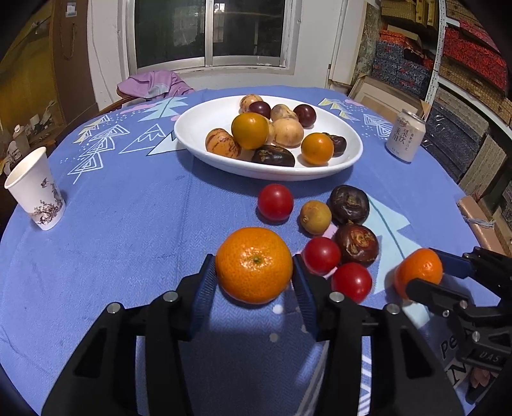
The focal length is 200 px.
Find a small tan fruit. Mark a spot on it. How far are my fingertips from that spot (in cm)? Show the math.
Where the fingertips would meet: at (252, 262), depth ~ 13.1 cm
Small tan fruit: at (314, 217), depth ~ 15.1 cm
Forward = object depth - fingertip depth = 15.1 - 13.1 = 2.0 cm
Right of the fingertips ~ 4.9 cm
Down from the fingertips ~ -3.0 cm
Total distance = sqrt(forward**2 + right**2 + down**2) = sqrt(2.0**2 + 4.9**2 + (-3.0)**2) = 6.1 cm
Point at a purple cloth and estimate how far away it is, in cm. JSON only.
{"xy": [150, 83], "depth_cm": 74.4}
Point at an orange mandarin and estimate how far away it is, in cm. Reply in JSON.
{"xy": [254, 261], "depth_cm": 10.0}
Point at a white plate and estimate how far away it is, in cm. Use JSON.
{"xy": [198, 134], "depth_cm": 25.2}
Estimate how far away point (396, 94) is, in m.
0.841
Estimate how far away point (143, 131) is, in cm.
29.0
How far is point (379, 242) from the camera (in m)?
0.161
